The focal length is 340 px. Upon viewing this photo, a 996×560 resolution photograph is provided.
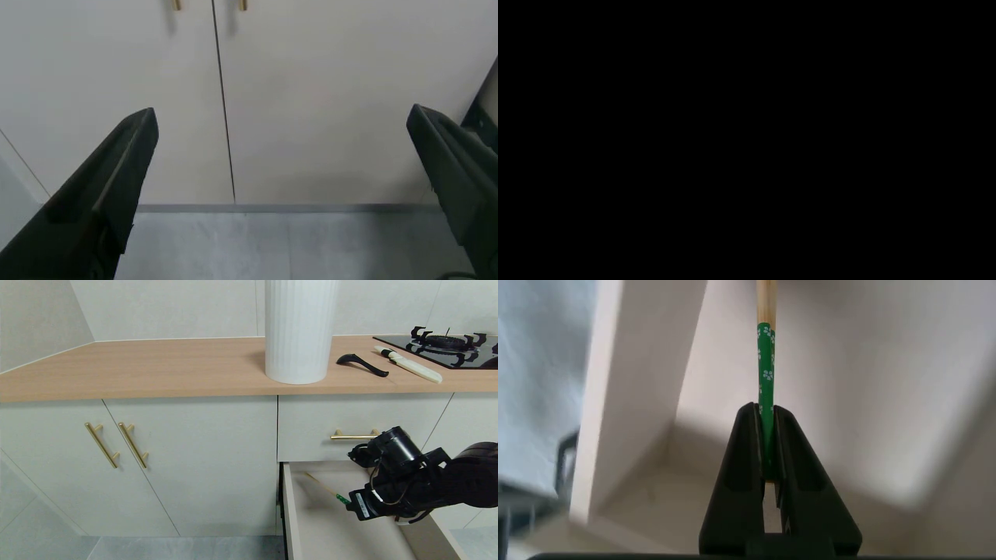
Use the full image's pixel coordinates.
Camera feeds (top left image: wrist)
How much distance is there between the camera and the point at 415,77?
50.4cm

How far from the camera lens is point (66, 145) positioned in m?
0.610

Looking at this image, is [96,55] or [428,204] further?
[428,204]

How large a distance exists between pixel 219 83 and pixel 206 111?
64 millimetres

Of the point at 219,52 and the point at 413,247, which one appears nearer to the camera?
the point at 219,52

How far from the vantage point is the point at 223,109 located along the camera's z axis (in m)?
0.549

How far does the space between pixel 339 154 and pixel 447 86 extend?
0.213m

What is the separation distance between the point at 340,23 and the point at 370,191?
40.5 centimetres

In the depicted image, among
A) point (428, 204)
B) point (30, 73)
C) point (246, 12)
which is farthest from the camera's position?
point (428, 204)

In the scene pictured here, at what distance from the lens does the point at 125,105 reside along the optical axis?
54.3 cm

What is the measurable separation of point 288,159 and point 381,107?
0.193 metres

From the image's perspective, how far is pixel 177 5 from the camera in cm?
40.4

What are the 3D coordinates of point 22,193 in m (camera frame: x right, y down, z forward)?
(-0.461, 0.107, 0.696)

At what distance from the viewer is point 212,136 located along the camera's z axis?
595 mm

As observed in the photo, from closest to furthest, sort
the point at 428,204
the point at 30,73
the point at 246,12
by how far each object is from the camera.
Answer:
the point at 246,12, the point at 30,73, the point at 428,204

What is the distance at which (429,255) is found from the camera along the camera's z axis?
76.2 centimetres

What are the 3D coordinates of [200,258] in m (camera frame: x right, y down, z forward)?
(-0.111, 0.271, 0.780)

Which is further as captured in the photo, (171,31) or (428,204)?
(428,204)

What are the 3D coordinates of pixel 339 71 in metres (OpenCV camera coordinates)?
(0.136, -0.102, 0.496)

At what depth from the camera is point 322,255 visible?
77.6cm

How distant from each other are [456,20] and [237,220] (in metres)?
0.629

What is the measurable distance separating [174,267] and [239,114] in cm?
41.7

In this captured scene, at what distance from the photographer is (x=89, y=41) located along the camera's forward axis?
1.513ft
